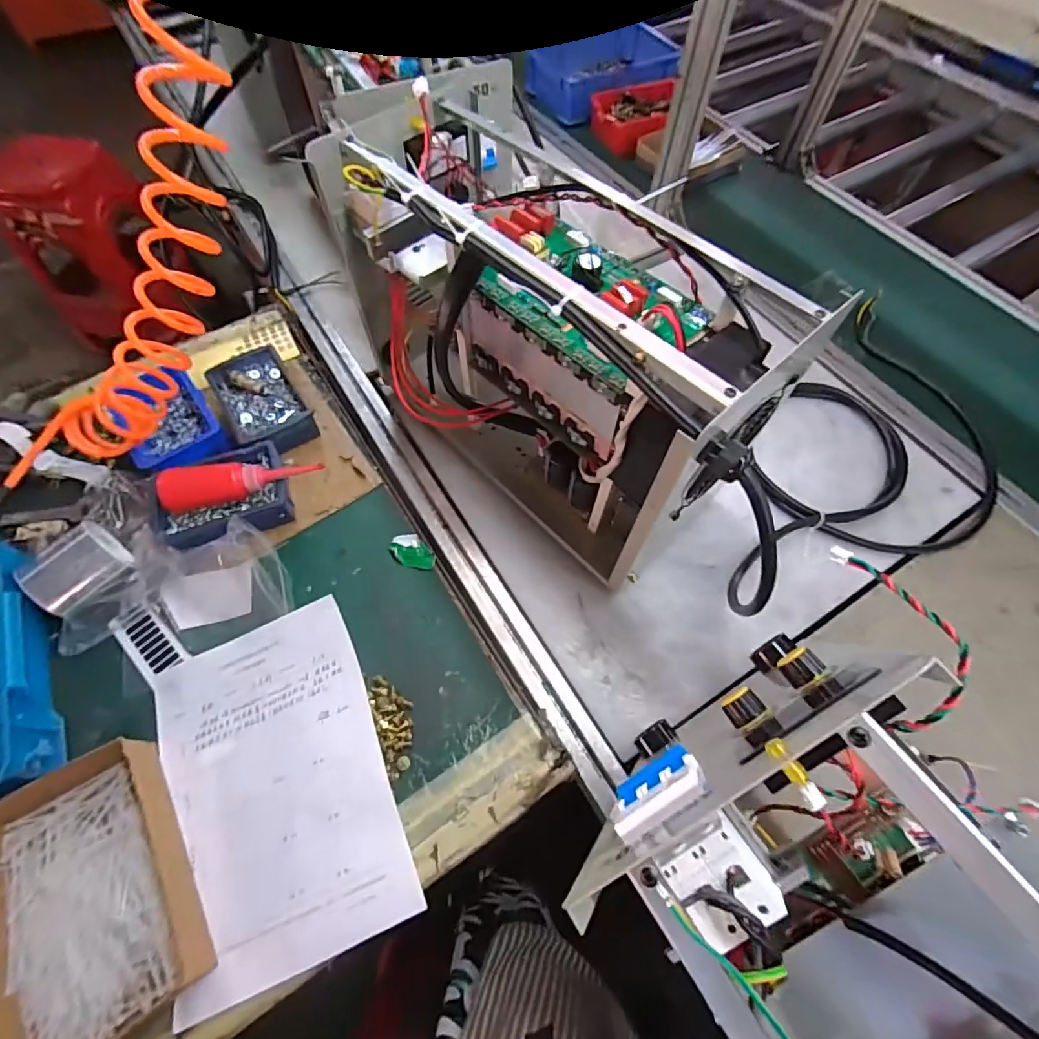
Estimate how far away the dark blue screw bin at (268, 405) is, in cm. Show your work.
Opposite edges: (239, 354), (284, 453)
Actual span ≈ 14.1 cm
Span in pixels = √((284 - 239)² + (453 - 354)²) = 109 px
Focal length ≈ 490 px
Distance = focal length · actual span / span in pixels = 490 · 14.1 / 109 = 63.4 cm
